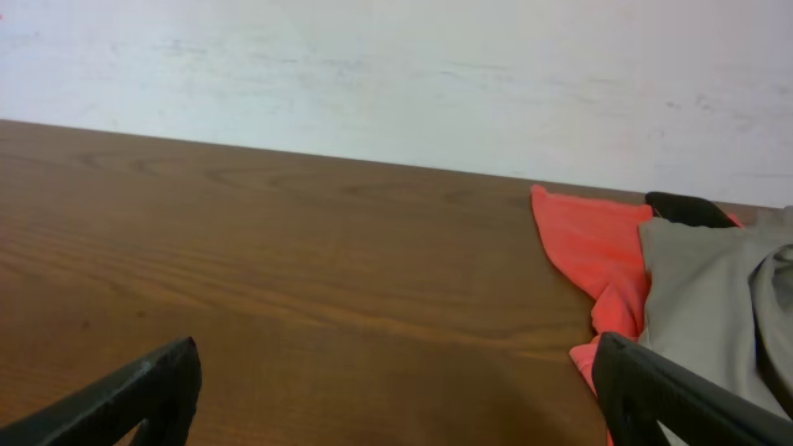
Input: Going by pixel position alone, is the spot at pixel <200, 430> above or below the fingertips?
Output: Below.
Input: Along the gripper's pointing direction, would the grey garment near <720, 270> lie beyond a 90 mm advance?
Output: Yes.
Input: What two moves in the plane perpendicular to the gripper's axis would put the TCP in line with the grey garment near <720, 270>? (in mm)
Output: Right: 255 mm and down: 93 mm.
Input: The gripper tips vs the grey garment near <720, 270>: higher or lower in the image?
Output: Lower.
